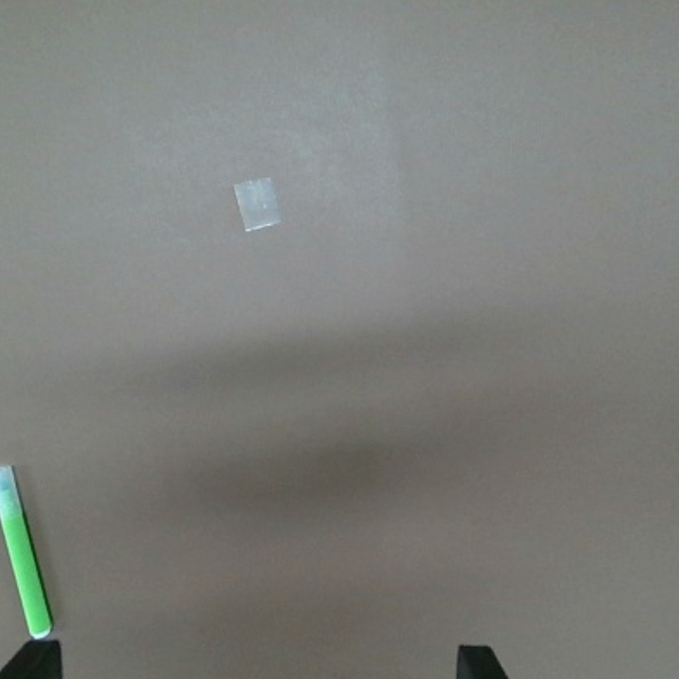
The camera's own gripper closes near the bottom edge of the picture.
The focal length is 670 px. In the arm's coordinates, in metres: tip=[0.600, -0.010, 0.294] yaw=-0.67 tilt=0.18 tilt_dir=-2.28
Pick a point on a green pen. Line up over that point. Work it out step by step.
Green pen: at (19, 552)
Where the gripper would land: (290, 382)
Gap right in the image ≈ -0.198 m
Gap up in the image ≈ -0.119 m
Image right, in the arm's axes = (cos(yaw), sin(yaw)) = (cos(-0.67), sin(-0.67)) = (0.784, -0.621)
Image up, in the arm's axes = (-sin(yaw), cos(yaw)) = (0.621, 0.784)
Move = gap right · image right + gap up · image up = -0.198 · (0.784, -0.621) + (-0.119) · (0.621, 0.784) = (-0.229, 0.030) m
New position = tip + move = (0.600, -0.010) + (-0.229, 0.030) = (0.371, 0.020) m
Distance to move = √((-0.229)² + 0.030²) = 0.231 m
Lined up before moving (within 0.02 m)? 0.231 ≥ 0.02, so no
